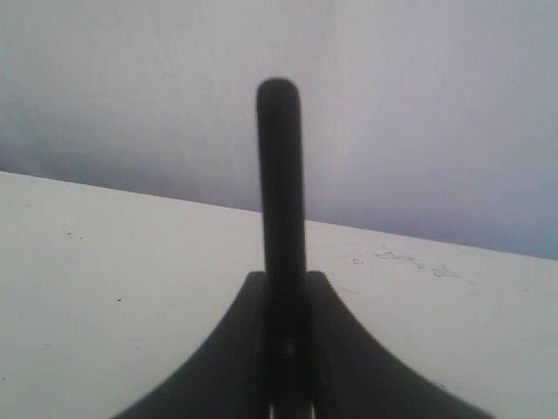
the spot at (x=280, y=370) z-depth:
0.099 meters.
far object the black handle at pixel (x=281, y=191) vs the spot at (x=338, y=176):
The spot at (x=338, y=176).
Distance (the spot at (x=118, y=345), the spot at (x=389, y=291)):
0.236 meters.
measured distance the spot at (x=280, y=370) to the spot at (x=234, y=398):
0.036 meters.
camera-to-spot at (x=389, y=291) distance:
0.364 meters.
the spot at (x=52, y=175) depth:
0.764 meters.
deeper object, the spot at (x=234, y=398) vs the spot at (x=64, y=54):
The spot at (x=64, y=54).
